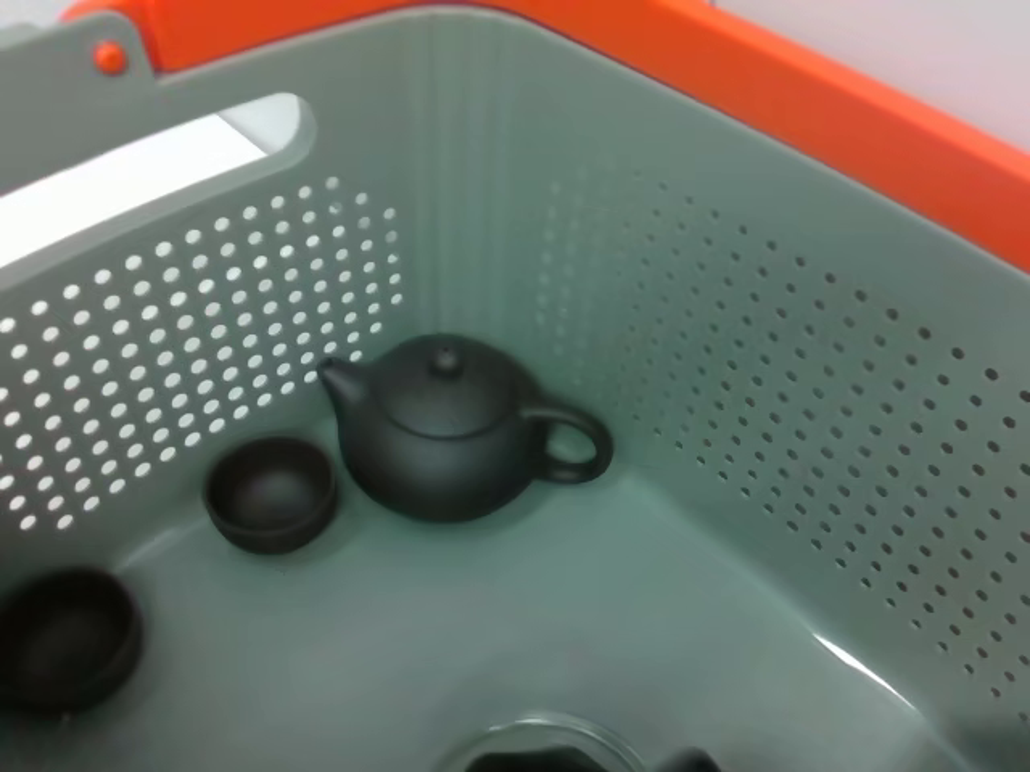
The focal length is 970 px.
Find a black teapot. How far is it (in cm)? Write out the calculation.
Pixel: (444, 422)
Opposite edges: (341, 453), (552, 402)
Span in the image = sqrt((552 - 341)**2 + (453 - 402)**2) = 217 px
Physical span ~ 8.3 cm
Distance from the camera = focal length * physical span / span in the image = 970 * 8.3 / 217 = 37.1 cm
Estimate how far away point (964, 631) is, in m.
0.310
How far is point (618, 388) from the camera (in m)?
0.375
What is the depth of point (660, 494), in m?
0.389
